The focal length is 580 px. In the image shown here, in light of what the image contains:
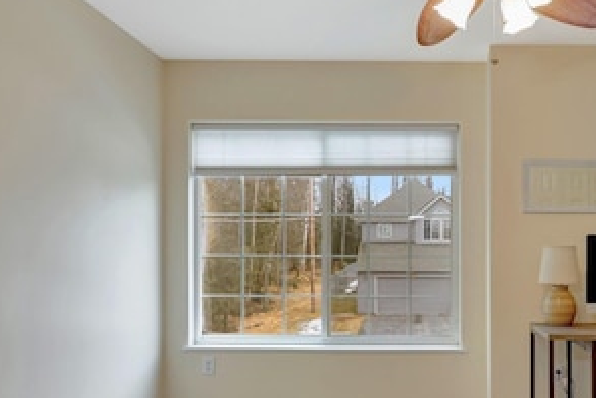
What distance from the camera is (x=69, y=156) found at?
327cm

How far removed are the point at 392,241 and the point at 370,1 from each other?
165cm

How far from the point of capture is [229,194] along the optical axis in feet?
14.1

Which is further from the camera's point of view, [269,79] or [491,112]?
[269,79]

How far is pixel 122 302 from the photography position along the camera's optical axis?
3676 mm

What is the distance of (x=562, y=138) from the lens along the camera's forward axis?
3.44m

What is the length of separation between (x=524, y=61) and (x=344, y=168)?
54.9 inches

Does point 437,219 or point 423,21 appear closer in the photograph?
point 423,21

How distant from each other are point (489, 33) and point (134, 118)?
7.32ft

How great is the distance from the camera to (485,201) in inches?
146

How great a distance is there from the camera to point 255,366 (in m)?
3.99

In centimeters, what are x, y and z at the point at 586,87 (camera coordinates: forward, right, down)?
(344, 183, -71)

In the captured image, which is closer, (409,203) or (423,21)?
(423,21)

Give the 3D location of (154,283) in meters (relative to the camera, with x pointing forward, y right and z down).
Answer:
(4.09, -0.90, 0.58)

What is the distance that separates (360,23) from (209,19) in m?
0.84

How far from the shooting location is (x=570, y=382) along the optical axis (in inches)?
122

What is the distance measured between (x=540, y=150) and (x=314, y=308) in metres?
1.89

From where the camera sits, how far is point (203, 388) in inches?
160

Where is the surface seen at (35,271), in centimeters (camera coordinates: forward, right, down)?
(296, -116, 36)

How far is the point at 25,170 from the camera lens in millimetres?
2938

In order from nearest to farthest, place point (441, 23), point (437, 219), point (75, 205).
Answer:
point (441, 23) < point (75, 205) < point (437, 219)

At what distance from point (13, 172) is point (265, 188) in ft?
5.64

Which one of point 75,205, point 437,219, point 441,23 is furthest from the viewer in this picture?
point 437,219
